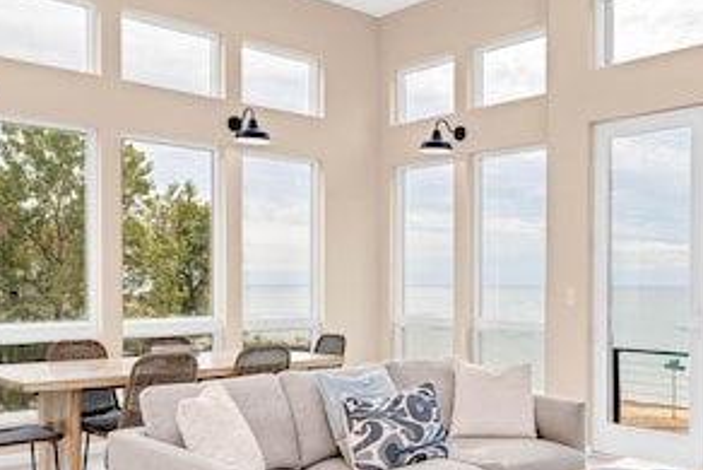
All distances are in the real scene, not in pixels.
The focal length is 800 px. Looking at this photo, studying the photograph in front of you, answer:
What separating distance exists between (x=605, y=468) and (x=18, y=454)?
453 centimetres

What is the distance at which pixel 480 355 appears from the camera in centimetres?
688

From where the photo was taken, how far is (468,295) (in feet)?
22.8

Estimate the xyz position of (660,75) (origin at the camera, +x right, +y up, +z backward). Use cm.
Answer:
(210, 107, -532)

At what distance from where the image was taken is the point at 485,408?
13.9ft

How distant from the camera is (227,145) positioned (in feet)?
23.1

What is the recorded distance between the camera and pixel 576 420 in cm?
415

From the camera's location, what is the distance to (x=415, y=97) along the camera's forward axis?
7.82 m

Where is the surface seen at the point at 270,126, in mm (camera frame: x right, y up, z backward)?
(-681, 937, -7322)

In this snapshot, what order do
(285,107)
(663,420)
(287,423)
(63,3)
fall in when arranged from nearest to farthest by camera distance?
(287,423) < (663,420) < (63,3) < (285,107)

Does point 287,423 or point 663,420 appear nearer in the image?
point 287,423

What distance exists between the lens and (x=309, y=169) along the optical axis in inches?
304

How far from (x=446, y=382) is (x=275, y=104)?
3855 millimetres

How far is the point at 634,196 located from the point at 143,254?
3.81m

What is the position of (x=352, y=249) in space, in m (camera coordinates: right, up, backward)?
(0.03, -0.15, -7.80)

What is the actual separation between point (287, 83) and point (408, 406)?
14.6 feet

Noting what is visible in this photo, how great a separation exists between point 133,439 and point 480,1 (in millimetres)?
5130

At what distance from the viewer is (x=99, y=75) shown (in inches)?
252

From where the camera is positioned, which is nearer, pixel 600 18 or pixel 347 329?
pixel 600 18

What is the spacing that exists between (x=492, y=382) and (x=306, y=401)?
1069mm

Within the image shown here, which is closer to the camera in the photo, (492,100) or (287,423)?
(287,423)

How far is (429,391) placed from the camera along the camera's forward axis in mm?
3976

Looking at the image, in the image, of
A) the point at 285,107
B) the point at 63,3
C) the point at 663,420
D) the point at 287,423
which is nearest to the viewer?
the point at 287,423
